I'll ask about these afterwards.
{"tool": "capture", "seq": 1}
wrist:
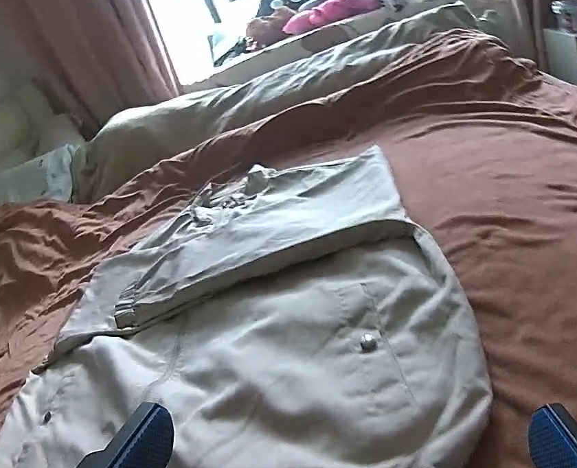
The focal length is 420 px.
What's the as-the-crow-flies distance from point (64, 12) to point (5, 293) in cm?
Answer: 127.2 cm
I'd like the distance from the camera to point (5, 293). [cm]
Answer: 109.8 cm
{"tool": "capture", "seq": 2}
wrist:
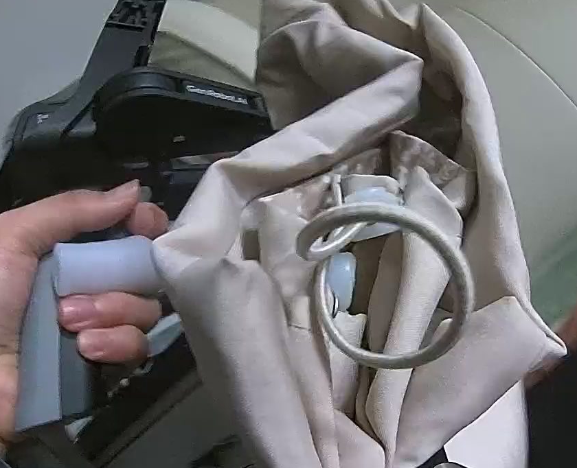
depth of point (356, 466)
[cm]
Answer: 7.3 cm
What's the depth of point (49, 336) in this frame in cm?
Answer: 16.3 cm
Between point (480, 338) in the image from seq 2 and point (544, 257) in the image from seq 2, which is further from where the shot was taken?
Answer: Point (544, 257) in the image from seq 2
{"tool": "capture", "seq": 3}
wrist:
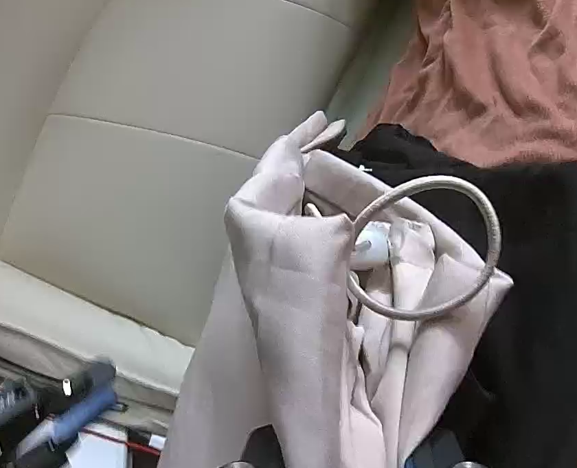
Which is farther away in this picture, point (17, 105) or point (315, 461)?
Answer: Point (17, 105)
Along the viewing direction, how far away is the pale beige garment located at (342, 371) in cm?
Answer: 8.6 cm
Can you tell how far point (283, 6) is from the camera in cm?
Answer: 46.3 cm
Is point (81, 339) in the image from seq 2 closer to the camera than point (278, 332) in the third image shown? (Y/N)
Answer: N
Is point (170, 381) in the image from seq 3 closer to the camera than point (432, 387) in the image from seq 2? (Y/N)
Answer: N
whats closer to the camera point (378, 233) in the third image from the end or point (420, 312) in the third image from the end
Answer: Point (420, 312) in the third image from the end
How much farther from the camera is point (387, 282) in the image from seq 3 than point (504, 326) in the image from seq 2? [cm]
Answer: 2.9 cm
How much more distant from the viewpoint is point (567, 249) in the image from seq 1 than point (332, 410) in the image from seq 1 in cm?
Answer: 5.8 cm
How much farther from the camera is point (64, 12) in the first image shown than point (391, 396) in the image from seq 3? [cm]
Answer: 147.6 cm
